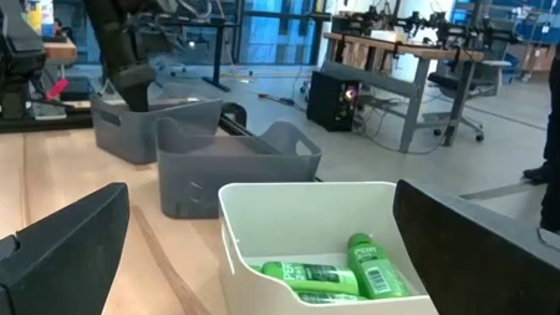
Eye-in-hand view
What distance is there between the point at (385, 35) and the point at (9, 228)? (Unit: feet) A rough figure will do. -> About 10 feet
What's the distance to the point at (240, 71) from the camera position? (Unit: feet) A rough figure will do. -> About 15 feet
distance from the point at (513, 142) to the point at (210, 309)? (Unit: feet) A rough figure will do. -> About 13 feet
Compute the depth difference, the point at (513, 142) minus the point at (9, 228). (Unit: feet) A rough figure will do. -> About 11 feet
How far off is the point at (210, 309) from whoever took this picture? (Unit: feet) A rough figure will do. -> About 1 foot
